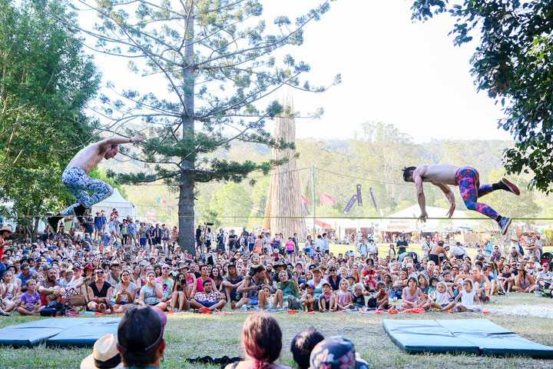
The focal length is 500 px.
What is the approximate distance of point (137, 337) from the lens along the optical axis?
1.99 metres

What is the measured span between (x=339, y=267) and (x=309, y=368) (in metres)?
10.2

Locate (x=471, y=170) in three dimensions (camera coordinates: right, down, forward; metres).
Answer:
(2.17, -0.16, 5.59)

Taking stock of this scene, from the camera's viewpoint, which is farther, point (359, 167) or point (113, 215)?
point (359, 167)

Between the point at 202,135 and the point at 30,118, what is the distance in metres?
7.79

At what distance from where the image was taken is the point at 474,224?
37969mm

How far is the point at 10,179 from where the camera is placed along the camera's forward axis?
17938 mm

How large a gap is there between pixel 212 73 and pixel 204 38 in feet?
5.09

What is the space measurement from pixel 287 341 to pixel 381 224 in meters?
27.9

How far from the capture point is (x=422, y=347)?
16.8 feet

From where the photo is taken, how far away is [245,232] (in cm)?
1730

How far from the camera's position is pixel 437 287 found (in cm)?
915

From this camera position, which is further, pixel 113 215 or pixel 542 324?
pixel 113 215

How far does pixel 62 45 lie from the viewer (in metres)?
18.5

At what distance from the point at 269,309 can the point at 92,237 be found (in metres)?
10.4

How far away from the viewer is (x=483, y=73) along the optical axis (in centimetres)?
546

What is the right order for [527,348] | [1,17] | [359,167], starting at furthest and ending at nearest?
[359,167]
[1,17]
[527,348]

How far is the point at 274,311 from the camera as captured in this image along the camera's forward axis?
8797mm

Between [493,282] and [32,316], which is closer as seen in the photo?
[32,316]

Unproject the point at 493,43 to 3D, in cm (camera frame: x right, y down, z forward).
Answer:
(237, -154, 550)

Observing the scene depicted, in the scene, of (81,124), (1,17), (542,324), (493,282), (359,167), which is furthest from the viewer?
(359,167)

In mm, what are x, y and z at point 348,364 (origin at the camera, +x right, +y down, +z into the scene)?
(286, 718, 2004)

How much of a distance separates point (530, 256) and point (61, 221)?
15.4 metres
